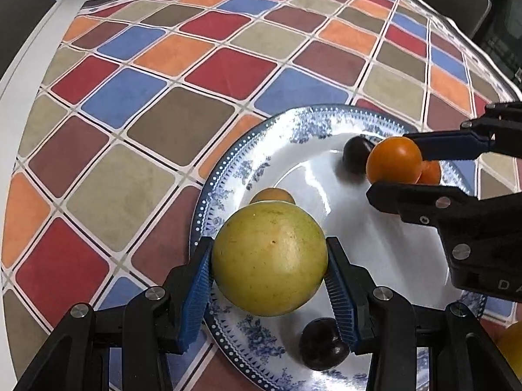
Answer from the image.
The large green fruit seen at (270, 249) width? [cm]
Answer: Maybe 4.3 cm.
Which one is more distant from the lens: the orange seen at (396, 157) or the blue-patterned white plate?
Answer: The blue-patterned white plate is farther.
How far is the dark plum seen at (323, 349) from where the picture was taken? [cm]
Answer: Estimated at 10.8 cm.
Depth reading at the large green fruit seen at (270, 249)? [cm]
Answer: About 8.8 cm.
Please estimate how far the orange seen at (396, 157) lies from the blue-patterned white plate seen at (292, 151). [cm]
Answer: Straight line: 7.7 cm.
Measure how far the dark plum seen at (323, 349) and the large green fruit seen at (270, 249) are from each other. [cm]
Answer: ~6.8 cm
